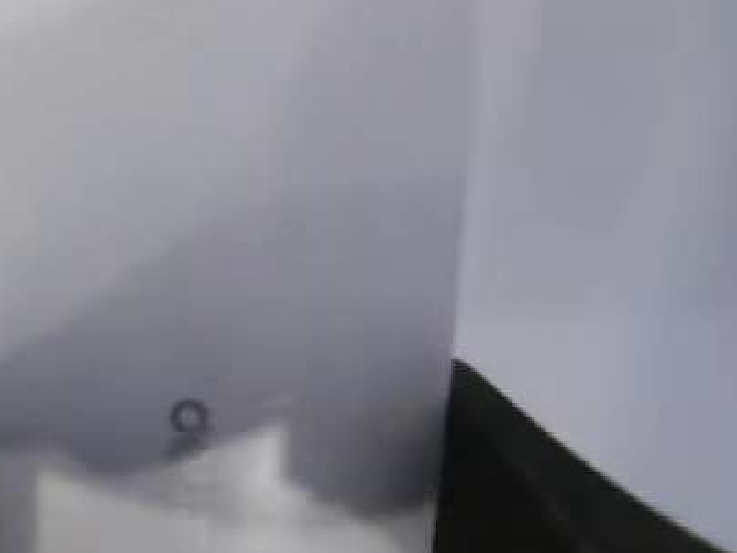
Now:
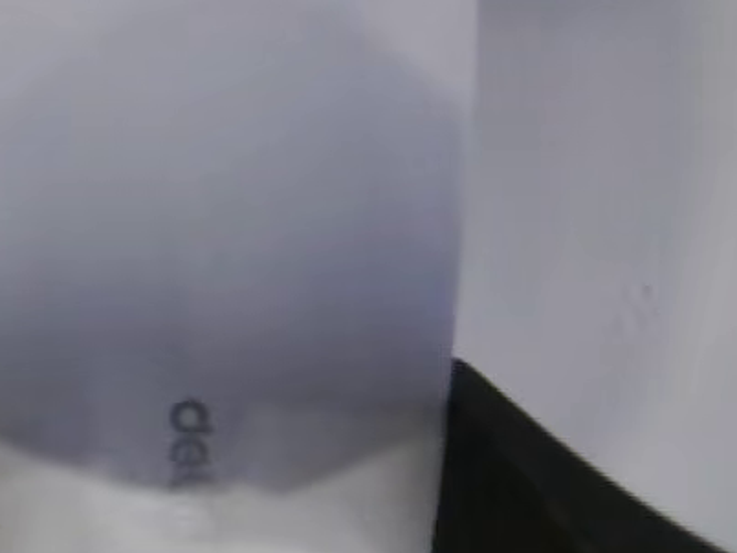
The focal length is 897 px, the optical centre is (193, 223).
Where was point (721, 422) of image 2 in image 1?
out of view
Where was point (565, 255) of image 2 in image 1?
out of view
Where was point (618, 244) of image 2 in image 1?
out of view
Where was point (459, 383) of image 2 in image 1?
on the gripper
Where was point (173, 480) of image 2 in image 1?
moved
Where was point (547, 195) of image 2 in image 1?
out of view
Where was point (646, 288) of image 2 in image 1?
out of view
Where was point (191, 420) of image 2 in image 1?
moved
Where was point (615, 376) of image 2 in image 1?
out of view
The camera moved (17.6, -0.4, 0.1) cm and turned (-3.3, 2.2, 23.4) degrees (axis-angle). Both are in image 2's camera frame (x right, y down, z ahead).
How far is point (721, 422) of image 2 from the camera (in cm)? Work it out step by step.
Same point in image 1: out of view, so can't triangulate
Estimated depth ≈ 29.4 cm
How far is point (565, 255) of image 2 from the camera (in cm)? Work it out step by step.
Same point in image 1: out of view, so can't triangulate
Estimated depth ≈ 27.7 cm
